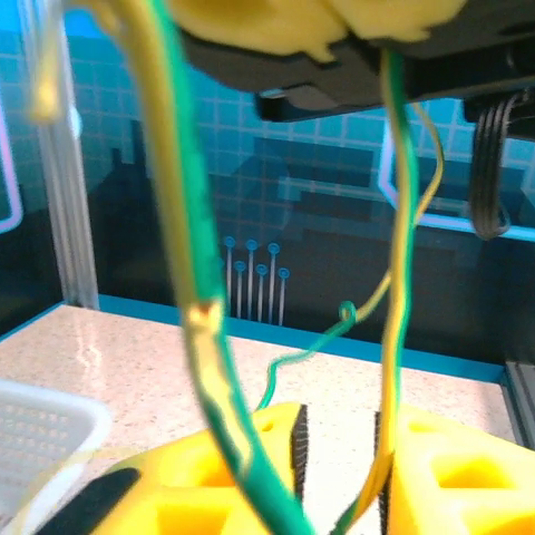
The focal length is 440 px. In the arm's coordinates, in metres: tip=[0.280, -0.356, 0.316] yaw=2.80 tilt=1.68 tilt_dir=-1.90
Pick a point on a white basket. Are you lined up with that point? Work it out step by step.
White basket: pixel (32, 428)
Going straight down, the gripper lands at: (339, 426)
Gap right in the image ≈ -0.246 m
Gap up in the image ≈ 0.216 m
Image right, in the arm's axes = (cos(yaw), sin(yaw)) = (cos(2.80), sin(2.80)) = (-0.942, 0.335)
Image up, in the arm's axes = (-sin(yaw), cos(yaw)) = (-0.335, -0.942)
Move = gap right · image right + gap up · image up = -0.246 · (-0.942, 0.335) + 0.216 · (-0.335, -0.942) = (0.159, -0.286) m
Target = tip + move = (0.280, -0.356) + (0.159, -0.286) = (0.439, -0.642) m
Length of the move = √(0.159² + (-0.286)²) = 0.327 m
Lined up (within 0.02 m)? 0.327 ≥ 0.02, so no
